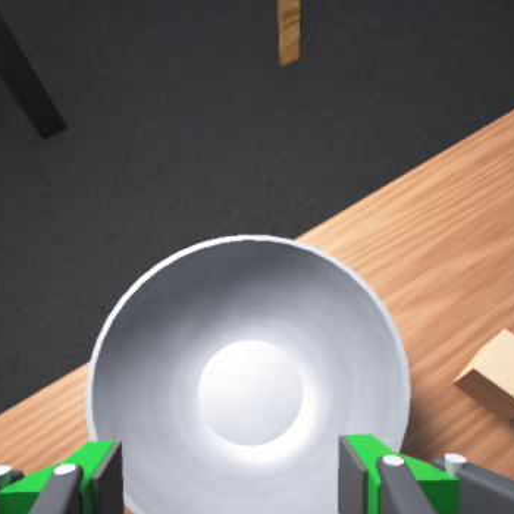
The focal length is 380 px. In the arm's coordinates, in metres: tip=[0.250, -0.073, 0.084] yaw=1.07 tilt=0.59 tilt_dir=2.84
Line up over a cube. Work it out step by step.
Cube: pixel (508, 376)
Where the gripper would land: (255, 488)
Offset right in the picture ≈ 0.129 m
Offset up in the picture ≈ 0.044 m
Picture right, in the arm's axes = (cos(yaw), sin(yaw)) = (cos(1.07), sin(1.07)) = (0.480, 0.877)
Picture up, in the arm's axes = (-sin(yaw), cos(yaw)) = (-0.877, 0.480)
Move = offset right × picture right + offset up × picture up = 0.129 × (0.480, 0.877) + 0.044 × (-0.877, 0.480) = (0.023, 0.134) m
New position = tip + move = (0.250, -0.073) + (0.023, 0.134) = (0.273, 0.061) m
Distance to move = √(0.023² + 0.134²) = 0.136 m
Lined up before moving (within 0.02 m)? 0.136 ≥ 0.02, so no
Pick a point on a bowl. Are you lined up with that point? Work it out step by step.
Bowl: pixel (244, 389)
Where the gripper would land: (255, 488)
Offset right in the picture ≈ -0.005 m
Offset up in the picture ≈ 0.052 m
Picture right, in the arm's axes = (cos(yaw), sin(yaw)) = (cos(1.07), sin(1.07)) = (0.480, 0.877)
Picture up, in the arm's axes = (-sin(yaw), cos(yaw)) = (-0.877, 0.480)
Move = offset right × picture right + offset up × picture up = -0.005 × (0.480, 0.877) + 0.052 × (-0.877, 0.480) = (-0.048, 0.021) m
New position = tip + move = (0.250, -0.073) + (-0.048, 0.021) = (0.202, -0.052) m
Distance to move = √((-0.048)² + 0.021²) = 0.052 m
Lined up (within 0.02 m)? 0.052 ≥ 0.02, so no
